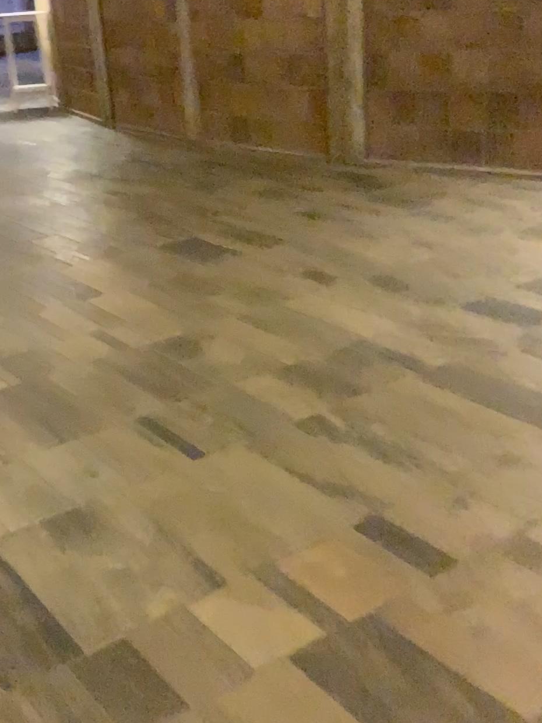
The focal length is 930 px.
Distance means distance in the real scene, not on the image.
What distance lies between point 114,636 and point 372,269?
281 centimetres

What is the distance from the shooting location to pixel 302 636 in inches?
83.5

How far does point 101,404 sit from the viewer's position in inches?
132

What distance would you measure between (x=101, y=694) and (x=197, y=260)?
10.4ft

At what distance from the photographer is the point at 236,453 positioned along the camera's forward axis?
9.72 feet

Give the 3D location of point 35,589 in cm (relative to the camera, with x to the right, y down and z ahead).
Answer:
(-60, 58, 234)

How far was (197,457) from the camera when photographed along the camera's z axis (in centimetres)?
295

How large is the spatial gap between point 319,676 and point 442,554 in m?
0.55

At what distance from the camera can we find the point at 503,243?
489cm

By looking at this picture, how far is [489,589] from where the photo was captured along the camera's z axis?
226cm

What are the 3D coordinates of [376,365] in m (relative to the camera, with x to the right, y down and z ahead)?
(0.40, 0.02, 3.54)

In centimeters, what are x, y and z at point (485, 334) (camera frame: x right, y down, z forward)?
(86, -10, 378)

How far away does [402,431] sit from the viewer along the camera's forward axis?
3053mm

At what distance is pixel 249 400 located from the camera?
332 cm

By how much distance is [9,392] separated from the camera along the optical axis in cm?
350
